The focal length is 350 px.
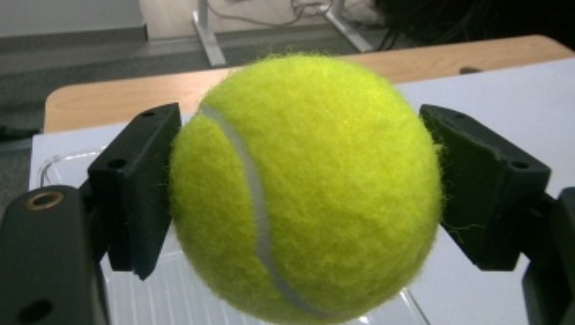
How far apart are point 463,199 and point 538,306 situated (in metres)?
0.028

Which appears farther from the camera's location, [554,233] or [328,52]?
[328,52]

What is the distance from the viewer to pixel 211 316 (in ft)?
0.685

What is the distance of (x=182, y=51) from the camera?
5.473 feet

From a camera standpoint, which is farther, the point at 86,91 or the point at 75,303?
the point at 86,91

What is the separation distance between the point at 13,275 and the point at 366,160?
6.5 centimetres

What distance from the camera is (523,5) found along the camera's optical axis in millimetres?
1387

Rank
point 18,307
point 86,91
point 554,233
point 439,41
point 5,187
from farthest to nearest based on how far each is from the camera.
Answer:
point 439,41, point 5,187, point 86,91, point 554,233, point 18,307

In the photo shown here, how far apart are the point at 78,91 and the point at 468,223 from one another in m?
0.403

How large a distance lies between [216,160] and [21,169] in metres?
1.260

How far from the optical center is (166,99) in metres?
0.384

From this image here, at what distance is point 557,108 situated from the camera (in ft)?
1.470

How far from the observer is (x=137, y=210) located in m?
0.076

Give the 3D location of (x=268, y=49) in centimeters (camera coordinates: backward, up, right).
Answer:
(-179.7, 57.9, -9.7)

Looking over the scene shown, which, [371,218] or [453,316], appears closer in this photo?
[371,218]

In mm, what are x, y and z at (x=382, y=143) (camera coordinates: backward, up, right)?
(-76, 4, 20)

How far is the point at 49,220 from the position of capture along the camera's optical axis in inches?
2.54

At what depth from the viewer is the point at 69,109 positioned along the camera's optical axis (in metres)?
0.351

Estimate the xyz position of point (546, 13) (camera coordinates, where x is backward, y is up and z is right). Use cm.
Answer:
(-133.4, 55.6, 96.7)

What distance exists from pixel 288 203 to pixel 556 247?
0.176 feet

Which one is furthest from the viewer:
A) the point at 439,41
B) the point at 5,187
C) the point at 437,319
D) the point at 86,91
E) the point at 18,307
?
the point at 439,41

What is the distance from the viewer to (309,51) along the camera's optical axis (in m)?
1.846

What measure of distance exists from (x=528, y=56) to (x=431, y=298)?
53.7 cm
